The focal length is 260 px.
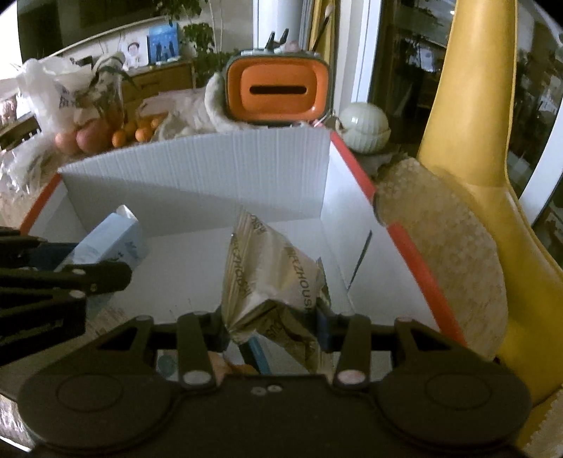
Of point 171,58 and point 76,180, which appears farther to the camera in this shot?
point 171,58

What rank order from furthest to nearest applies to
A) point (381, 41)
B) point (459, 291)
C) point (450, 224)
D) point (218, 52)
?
point (218, 52) → point (381, 41) → point (450, 224) → point (459, 291)

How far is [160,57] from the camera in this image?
4.370 ft

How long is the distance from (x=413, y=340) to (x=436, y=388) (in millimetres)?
24

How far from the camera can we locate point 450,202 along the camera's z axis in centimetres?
33.4

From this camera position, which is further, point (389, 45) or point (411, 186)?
point (389, 45)

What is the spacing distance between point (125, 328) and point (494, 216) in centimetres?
49.2

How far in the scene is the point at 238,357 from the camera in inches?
6.71

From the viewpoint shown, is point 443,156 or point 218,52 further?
point 218,52

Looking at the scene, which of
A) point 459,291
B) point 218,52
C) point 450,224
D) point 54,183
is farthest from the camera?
point 218,52

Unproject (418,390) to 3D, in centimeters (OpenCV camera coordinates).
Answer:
(3.3, 3.5, 4.7)

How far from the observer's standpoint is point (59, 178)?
18.6 centimetres

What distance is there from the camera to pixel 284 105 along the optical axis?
1.417ft

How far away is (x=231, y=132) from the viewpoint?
0.677 feet

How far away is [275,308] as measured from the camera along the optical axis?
11.1 cm

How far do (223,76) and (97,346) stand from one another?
1.562ft

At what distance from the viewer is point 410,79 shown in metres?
1.686

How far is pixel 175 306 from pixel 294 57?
42.2cm

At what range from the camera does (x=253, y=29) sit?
1306 mm

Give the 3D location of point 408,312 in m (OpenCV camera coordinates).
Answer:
(0.075, 0.041, 0.130)

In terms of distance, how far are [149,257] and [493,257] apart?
42.8cm

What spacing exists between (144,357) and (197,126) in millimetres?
452

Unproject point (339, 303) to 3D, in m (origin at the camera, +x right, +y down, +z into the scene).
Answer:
(0.056, 0.056, 0.222)
